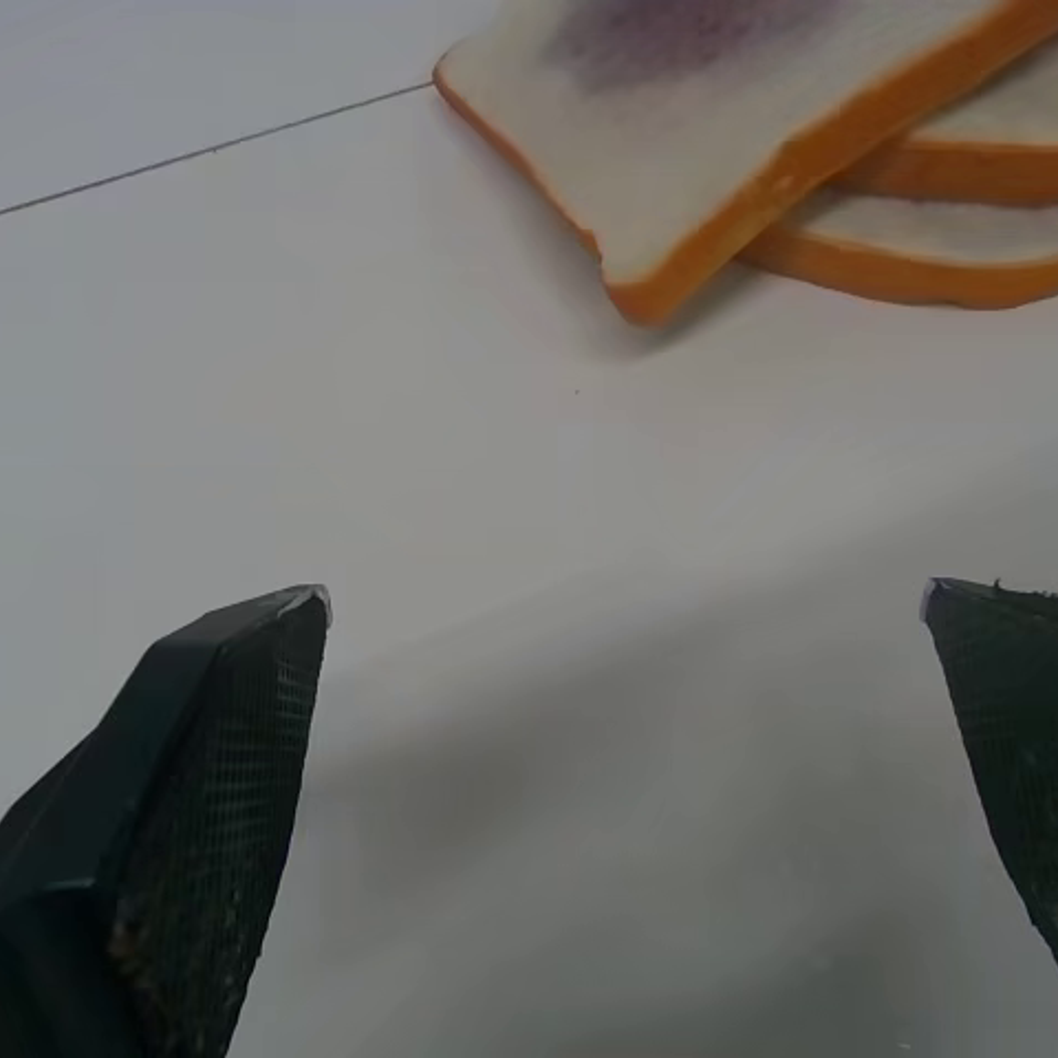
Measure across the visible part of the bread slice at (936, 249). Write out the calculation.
Actual size ≈ 1.9 cm
Opposite edges: (935, 301), (938, 202)
Apparent size = √((938 − 935)² + (301 − 202)²) = 99 px
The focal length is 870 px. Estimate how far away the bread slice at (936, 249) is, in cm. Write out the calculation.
Depth = focal length × actual size / apparent size = 870 × 1.9 / 99 = 16.7 cm
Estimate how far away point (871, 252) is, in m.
0.169
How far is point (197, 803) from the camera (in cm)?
6.7
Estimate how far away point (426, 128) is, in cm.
21.9
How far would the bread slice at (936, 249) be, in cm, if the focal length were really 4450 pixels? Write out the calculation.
Depth = focal length × actual size / apparent size = 4450 × 1.9 / 99 = 85.4 cm
